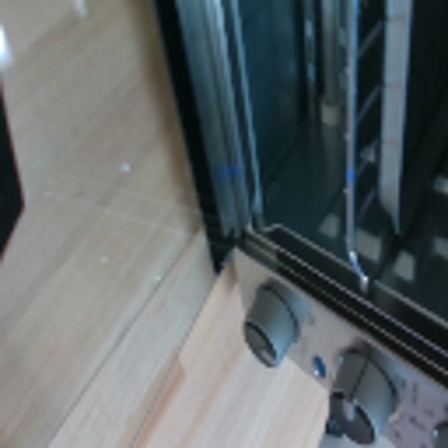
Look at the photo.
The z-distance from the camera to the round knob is 28cm.
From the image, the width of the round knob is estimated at 3cm.
